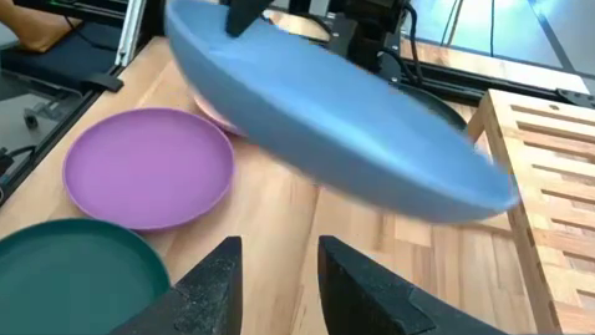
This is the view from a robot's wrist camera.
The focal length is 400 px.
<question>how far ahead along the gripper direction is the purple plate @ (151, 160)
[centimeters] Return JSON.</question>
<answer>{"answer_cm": 38.4}</answer>
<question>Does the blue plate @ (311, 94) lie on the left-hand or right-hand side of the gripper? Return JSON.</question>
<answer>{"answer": "right"}</answer>
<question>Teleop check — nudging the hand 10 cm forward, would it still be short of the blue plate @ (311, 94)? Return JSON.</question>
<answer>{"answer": true}</answer>
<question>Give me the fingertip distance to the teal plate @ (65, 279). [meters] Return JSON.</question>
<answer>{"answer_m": 0.336}</answer>
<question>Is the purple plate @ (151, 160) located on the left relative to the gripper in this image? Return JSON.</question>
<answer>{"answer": true}</answer>
